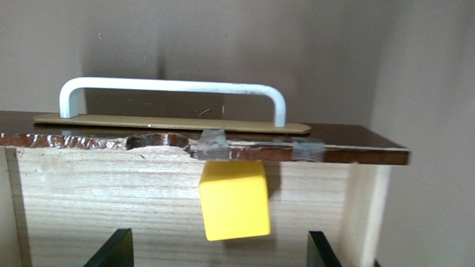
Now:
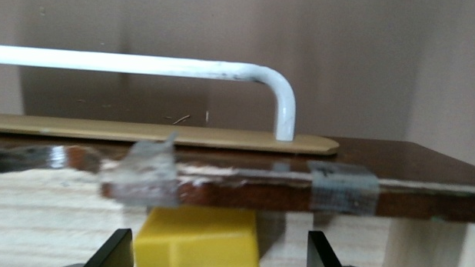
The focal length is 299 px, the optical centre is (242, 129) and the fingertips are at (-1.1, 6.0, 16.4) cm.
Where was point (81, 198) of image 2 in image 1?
[154, 166]
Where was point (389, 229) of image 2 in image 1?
[346, 180]
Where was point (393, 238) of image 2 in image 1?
[348, 185]
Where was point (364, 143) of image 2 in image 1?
[327, 126]
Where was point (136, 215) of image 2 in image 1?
[189, 176]
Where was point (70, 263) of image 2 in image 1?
[146, 207]
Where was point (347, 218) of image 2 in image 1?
[319, 173]
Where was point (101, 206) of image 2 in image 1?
[166, 170]
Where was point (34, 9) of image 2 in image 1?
[94, 34]
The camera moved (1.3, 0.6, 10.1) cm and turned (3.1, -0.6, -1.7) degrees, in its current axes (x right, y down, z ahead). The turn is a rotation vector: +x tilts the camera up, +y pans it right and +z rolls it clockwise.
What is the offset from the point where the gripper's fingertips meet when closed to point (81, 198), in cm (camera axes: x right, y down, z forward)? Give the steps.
Match in image 1: (154, 166)
Lens distortion: small
With the camera's turn undone = (154, 166) rotated by (-3.1, 0.6, 1.7) degrees = (155, 180)
Shift in x = 155 − 81 = 74 px
Pixels from centre = 155 − 242 = -87 px
Depth = (focal length × move right − pixels from centre × move ahead) ÷ shift = (299 × 1.3 − (-87) × 10.1) ÷ 74 = (388.7 − (-878.7)) ÷ 74 = 1267.4 ÷ 74 = 17.1 cm
Right of the camera = (x − centre x) × depth ÷ focal length = (81 − 242) × 17.1 ÷ 299 = -9.2 cm
Down from the camera = (y − centre y) × depth ÷ focal length = (198 − 129) × 17.1 ÷ 299 = 3.9 cm
From the fingertips = (right, down, depth) − fingertips = (-9.2, 3.9, 17.1) − (-1.1, 6.0, 16.4) = (-8.1, -2.1, 0.7) cm
Between the fingers? no
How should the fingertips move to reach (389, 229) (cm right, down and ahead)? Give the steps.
Match in image 1: (346, 180)
Lens distortion: small
With the camera's turn undone = (346, 180) rotated by (-3.1, 0.6, 1.7) degrees = (349, 200)
Shift in x = 349 − 389 = -40 px
Pixels from centre = 349 − 242 = 107 px
Depth = (focal length × move right − pixels from centre × move ahead) ÷ shift = (299 × 1.3 − 107 × 10.1) ÷ (-40) = (388.7 − 1080.7) ÷ (-40) = -692 ÷ (-40) = 17.3 cm
Right of the camera = (x − centre x) × depth ÷ focal length = (389 − 242) × 17.3 ÷ 299 = 8.5 cm
Down from the camera = (y − centre y) × depth ÷ focal length = (229 − 129) × 17.3 ÷ 299 = 5.8 cm
From the fingertips = (right, down, depth) − fingertips = (8.5, 5.8, 17.3) − (-1.1, 6.0, 16.4) = (9.6, -0.2, 0.9) cm
Between the fingers? no
